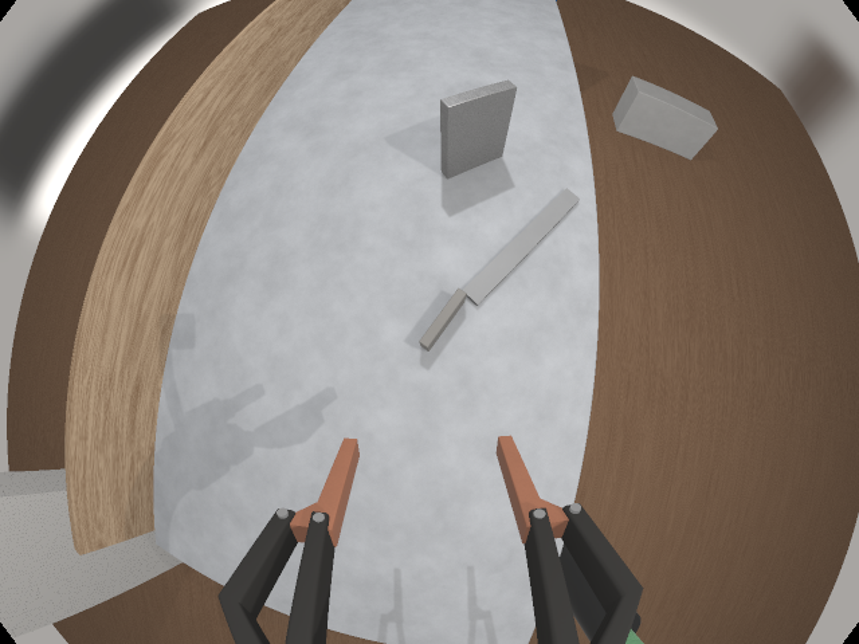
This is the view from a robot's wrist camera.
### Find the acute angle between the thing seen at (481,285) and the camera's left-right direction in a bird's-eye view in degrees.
45 deg

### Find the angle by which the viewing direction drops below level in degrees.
77 deg

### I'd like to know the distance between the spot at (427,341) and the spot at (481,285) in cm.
11.0 cm

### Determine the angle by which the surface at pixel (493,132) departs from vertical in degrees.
0 deg

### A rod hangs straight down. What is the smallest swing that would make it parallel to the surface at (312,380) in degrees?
90 deg

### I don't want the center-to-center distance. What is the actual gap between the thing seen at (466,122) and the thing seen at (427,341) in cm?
19.4 cm

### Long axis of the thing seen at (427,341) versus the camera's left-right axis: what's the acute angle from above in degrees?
54 deg

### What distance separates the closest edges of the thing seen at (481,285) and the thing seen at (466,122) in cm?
11.5 cm

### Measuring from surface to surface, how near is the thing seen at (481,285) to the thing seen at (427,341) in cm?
0.7 cm

